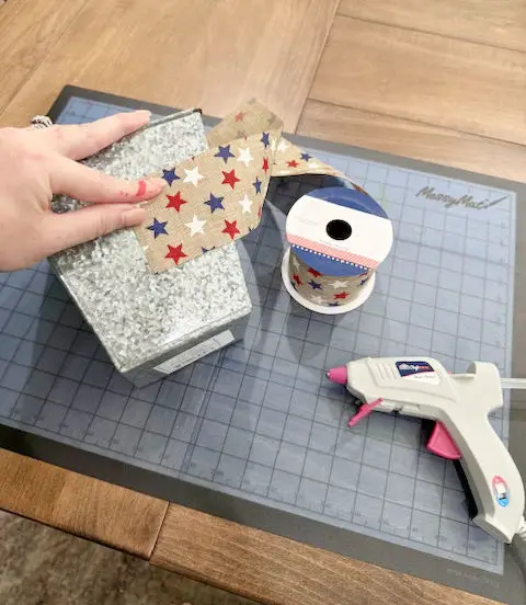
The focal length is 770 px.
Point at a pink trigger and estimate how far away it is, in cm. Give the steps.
Pixel: (443, 443)
Edges: (433, 429), (455, 459)
Size in the image = √((455 − 433)² + (459 − 429)²) = 37 px
True size ≈ 2.6 cm
Distance = focal length × true size ÷ size in the image = 770 × 2.6 ÷ 37 = 54.1 cm
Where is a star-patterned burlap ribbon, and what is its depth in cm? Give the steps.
Pixel: (223, 189)
Edges: (146, 254), (282, 127)
Size in the image = √((282 − 146)² + (254 − 127)²) = 186 px
True size ≈ 12.4 cm
Distance = focal length × true size ÷ size in the image = 770 × 12.4 ÷ 186 = 51.3 cm
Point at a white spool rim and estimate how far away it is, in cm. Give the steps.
Pixel: (319, 307)
Edges: (283, 282), (363, 303)
Size in the image = √((363 − 283)² + (303 − 282)²) = 83 px
True size ≈ 6.4 cm
Distance = focal length × true size ÷ size in the image = 770 × 6.4 ÷ 83 = 59.4 cm
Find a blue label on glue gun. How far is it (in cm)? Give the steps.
Pixel: (418, 372)
Edges: (396, 364), (439, 378)
Size in the image = √((439 − 396)² + (378 − 364)²) = 45 px
True size ≈ 3.2 cm
Distance = focal length × true size ÷ size in the image = 770 × 3.2 ÷ 45 = 54.8 cm
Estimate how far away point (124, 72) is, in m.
0.675
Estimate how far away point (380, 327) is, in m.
0.588
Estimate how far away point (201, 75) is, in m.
0.671
